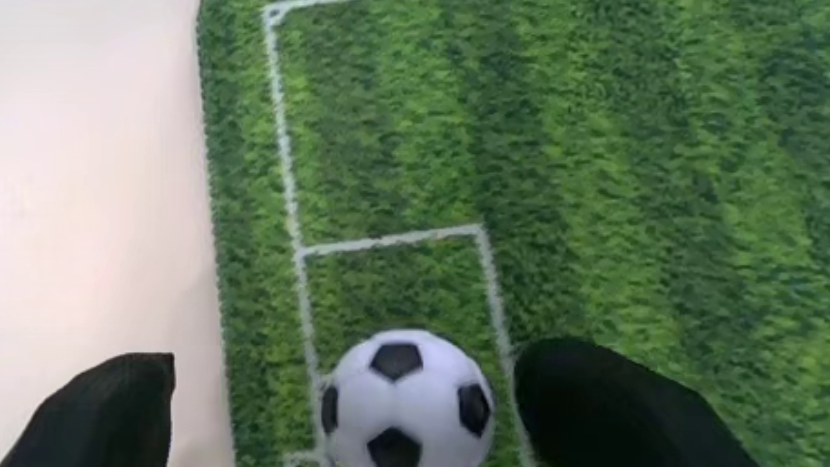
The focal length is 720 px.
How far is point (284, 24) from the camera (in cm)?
13.1
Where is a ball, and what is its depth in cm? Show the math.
Location: (405, 406)
Edge pixels: (336, 367), (481, 464)
Span in the image = sqrt((481 - 336)^2 + (464 - 367)^2) = 174 px
True span ≈ 2.4 cm
Depth = focal length * true span / span in the image = 720 * 2.4 / 174 = 9.9 cm
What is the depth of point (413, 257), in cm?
11.6
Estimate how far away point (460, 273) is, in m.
0.12
